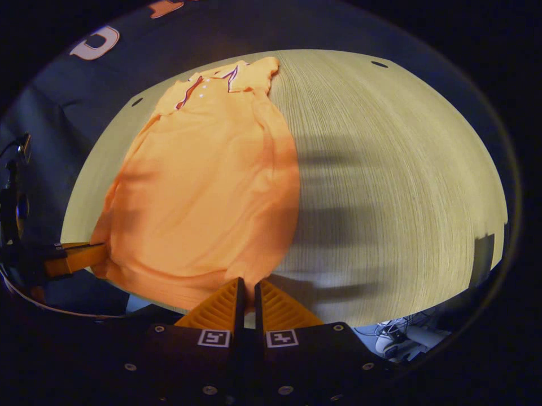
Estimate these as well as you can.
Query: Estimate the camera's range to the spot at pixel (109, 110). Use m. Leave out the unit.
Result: 0.439
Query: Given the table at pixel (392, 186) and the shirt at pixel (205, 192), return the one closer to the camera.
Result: table
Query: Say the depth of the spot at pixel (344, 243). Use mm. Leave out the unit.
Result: 138
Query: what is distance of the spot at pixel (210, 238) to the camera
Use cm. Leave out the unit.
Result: 16.2
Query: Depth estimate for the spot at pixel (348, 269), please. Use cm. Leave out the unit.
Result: 12.9
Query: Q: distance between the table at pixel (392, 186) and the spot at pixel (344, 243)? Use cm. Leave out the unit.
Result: 8.2
